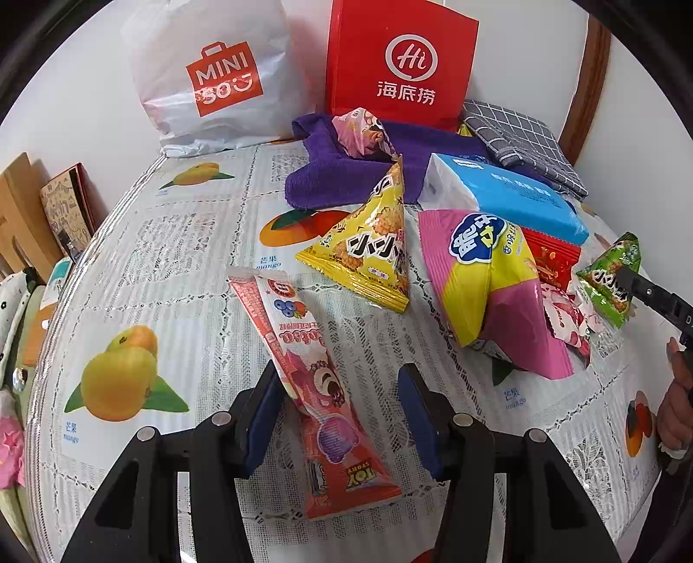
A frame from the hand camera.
the tabletop at <195, 259> camera range (inches): 6.5
the long red snack stick at <312, 381> camera range (inches): 3.9
the spot at <295, 514> camera range (inches): 3.2
